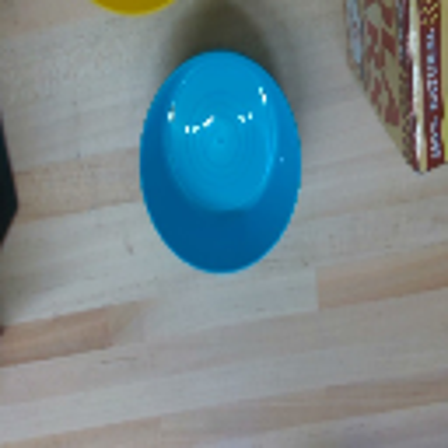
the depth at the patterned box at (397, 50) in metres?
0.27m

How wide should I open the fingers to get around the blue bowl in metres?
0.14m

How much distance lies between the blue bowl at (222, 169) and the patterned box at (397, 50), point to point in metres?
0.18m

